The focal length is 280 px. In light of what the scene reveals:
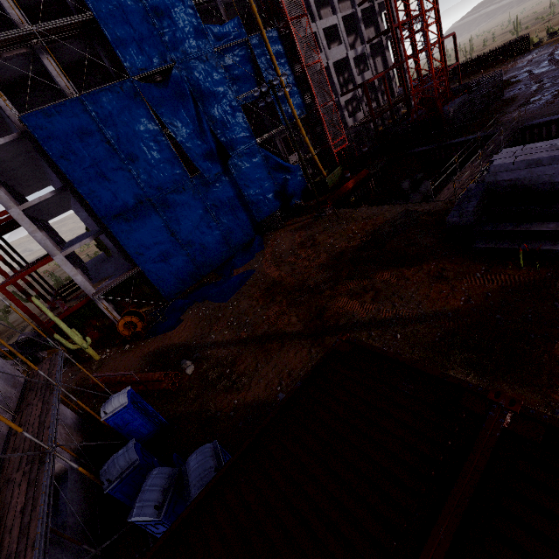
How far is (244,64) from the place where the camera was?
1047 inches

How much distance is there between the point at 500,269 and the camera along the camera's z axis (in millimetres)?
11588

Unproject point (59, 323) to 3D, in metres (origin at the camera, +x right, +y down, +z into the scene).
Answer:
(-15.82, 3.17, 20.23)

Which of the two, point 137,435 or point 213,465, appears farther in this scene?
point 137,435

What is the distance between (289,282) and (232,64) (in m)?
22.0

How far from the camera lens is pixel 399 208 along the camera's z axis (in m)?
20.3

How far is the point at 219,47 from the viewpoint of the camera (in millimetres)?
24681

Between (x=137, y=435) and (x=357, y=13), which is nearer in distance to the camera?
(x=137, y=435)

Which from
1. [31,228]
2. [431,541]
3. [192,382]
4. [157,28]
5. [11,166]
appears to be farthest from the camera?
[11,166]

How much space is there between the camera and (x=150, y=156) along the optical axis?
74.3 feet

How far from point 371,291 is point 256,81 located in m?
25.3

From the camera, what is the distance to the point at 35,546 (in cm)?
526

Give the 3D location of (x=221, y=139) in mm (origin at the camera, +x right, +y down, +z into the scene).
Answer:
(-5320, -12929, 25891)

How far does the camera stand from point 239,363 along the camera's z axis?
14079 millimetres

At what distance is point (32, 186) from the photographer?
36564 millimetres

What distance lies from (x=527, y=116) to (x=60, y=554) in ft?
125

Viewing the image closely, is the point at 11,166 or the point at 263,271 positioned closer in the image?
the point at 263,271

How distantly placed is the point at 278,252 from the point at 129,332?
520 inches

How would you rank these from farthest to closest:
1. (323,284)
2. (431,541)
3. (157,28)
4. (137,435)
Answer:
1. (157,28)
2. (323,284)
3. (137,435)
4. (431,541)

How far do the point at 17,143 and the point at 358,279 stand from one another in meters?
26.1

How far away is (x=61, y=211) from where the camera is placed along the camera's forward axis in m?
38.0

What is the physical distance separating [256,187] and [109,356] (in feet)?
65.7

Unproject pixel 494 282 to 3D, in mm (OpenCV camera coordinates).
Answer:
(8561, 111, 11105)
